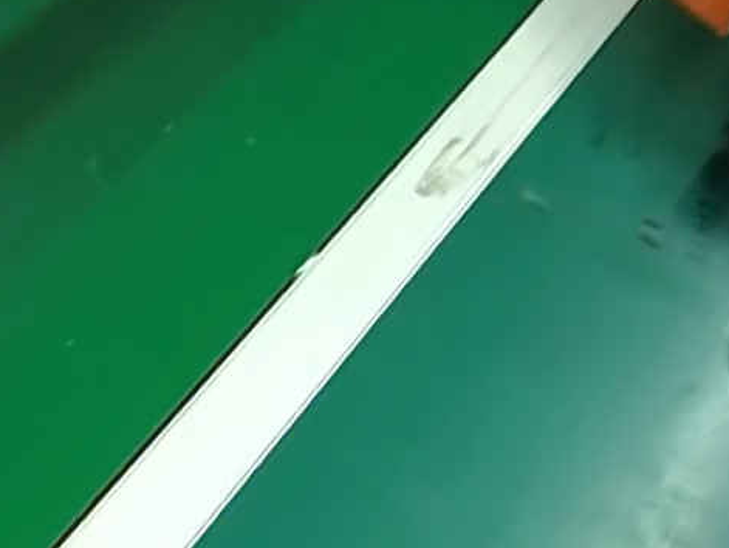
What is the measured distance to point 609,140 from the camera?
476 mm

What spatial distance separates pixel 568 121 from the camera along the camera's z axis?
481 millimetres

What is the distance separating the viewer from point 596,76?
49.3cm

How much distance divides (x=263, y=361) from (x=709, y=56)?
0.896 feet

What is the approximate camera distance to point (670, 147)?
18.43 inches

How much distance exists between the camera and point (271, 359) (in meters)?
0.480

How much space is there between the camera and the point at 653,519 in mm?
383

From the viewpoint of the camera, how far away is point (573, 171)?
1.547 ft

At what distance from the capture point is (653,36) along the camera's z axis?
0.504 meters

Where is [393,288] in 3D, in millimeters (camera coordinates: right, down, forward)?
(14, 7, 475)

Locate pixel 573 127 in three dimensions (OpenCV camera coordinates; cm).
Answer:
(10.3, -7.2, 48.1)

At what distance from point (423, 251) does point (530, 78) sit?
0.342 feet

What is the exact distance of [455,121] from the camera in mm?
486

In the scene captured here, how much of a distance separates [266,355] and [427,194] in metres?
0.110

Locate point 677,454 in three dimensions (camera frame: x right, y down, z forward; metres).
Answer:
(0.128, 0.073, 0.398)
